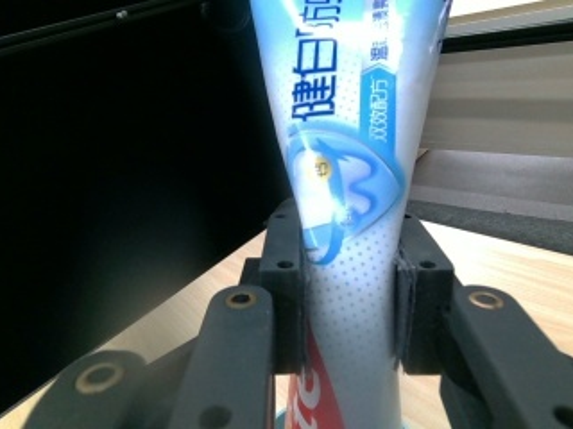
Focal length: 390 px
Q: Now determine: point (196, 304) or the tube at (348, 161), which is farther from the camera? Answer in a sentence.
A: Point (196, 304) is the farther one.
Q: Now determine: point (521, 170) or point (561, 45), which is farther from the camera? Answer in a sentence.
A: Point (521, 170) is the farther one.
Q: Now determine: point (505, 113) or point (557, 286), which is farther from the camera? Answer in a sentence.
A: Point (505, 113) is the farther one.
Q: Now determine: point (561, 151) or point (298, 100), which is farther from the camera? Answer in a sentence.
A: Point (561, 151) is the farther one.
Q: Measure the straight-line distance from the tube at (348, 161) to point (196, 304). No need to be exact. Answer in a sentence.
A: They're about 435 mm apart.
